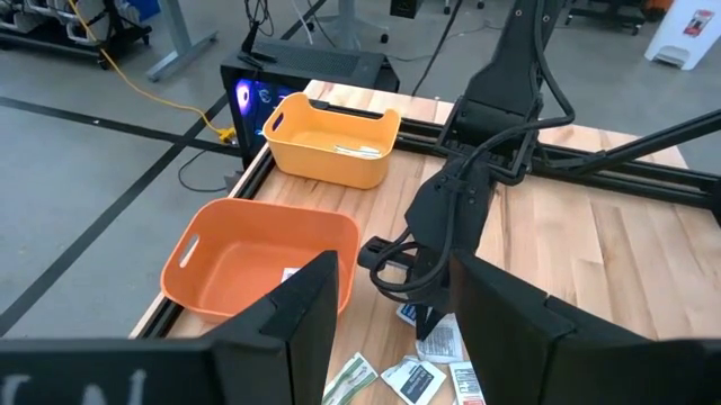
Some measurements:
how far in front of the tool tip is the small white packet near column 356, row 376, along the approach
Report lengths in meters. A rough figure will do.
0.21

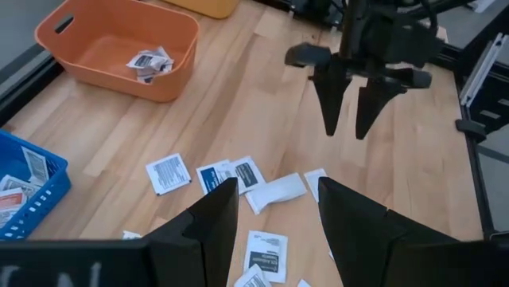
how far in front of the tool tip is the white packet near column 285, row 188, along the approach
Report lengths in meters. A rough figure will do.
0.24

